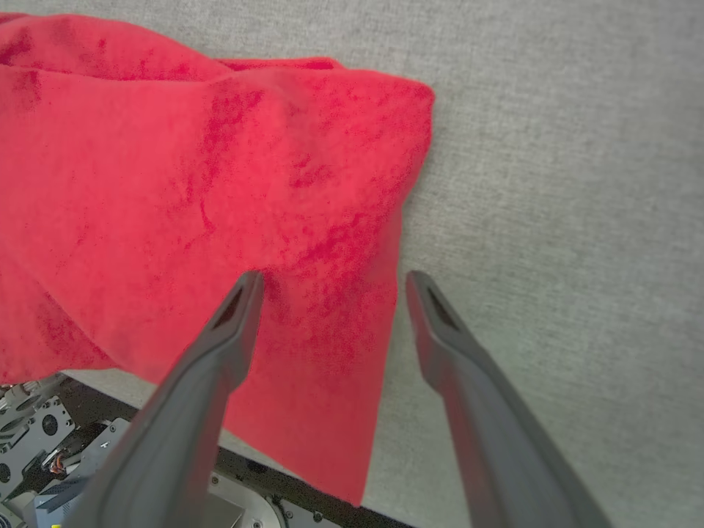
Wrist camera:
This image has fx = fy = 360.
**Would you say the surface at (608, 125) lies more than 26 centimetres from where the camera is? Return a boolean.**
False

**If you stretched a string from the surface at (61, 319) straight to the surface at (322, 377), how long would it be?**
About 11.5 centimetres

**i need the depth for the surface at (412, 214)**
About 14.1 centimetres

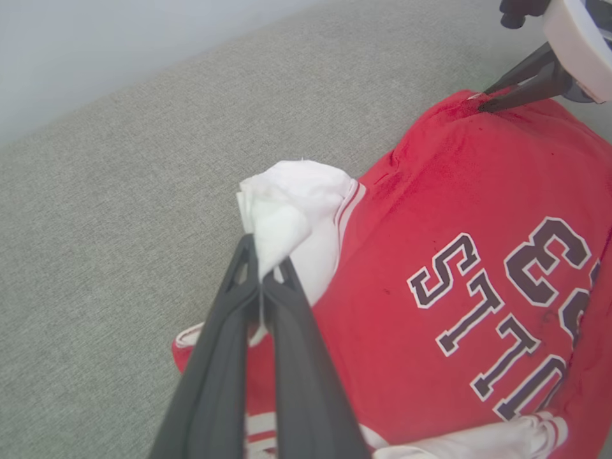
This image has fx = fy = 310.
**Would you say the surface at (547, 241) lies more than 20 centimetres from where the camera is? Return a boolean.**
True

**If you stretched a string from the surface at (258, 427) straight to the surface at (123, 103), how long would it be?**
About 31.0 centimetres

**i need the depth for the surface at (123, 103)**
About 29.4 centimetres

